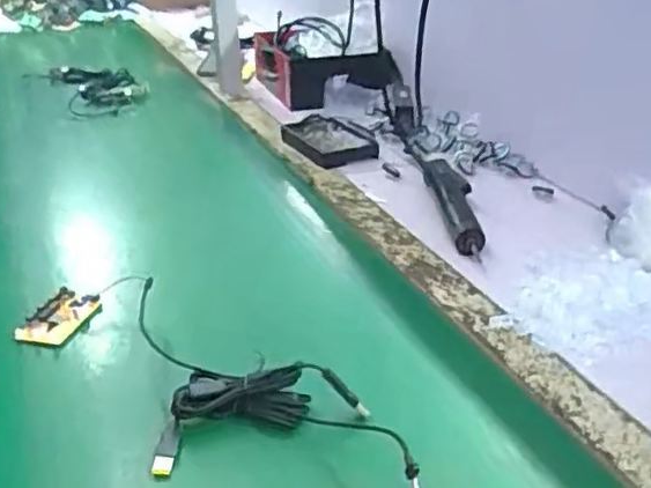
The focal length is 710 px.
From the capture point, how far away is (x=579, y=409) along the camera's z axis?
0.54 meters

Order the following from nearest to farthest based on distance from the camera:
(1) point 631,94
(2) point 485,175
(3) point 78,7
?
(2) point 485,175, (1) point 631,94, (3) point 78,7

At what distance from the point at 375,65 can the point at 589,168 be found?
42.3 cm

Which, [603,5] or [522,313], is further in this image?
[603,5]

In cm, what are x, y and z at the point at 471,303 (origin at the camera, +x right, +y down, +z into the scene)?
(14.1, 5.7, 68.1)

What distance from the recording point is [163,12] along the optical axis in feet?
7.68

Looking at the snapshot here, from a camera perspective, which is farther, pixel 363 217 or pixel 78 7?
pixel 78 7

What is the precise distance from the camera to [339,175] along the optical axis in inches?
38.02

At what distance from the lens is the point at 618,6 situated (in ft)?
3.26

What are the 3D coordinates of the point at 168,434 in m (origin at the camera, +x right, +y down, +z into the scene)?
(-0.113, 0.137, 0.515)

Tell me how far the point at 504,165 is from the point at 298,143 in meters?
0.30

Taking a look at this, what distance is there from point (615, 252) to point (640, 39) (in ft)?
1.40

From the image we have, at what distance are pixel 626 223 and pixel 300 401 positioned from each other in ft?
1.45

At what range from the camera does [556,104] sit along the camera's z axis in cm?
122.8

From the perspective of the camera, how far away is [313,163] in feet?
3.36

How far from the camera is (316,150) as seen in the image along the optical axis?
1.04m

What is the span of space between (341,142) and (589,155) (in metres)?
0.49

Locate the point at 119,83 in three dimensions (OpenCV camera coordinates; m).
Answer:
(-0.397, -0.309, 1.384)

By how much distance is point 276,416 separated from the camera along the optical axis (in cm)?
53.5

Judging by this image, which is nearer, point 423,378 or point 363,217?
point 423,378

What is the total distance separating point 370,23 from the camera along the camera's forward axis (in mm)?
1333

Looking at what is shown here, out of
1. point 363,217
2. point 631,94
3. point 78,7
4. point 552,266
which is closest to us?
point 552,266

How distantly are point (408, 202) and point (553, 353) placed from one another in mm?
380
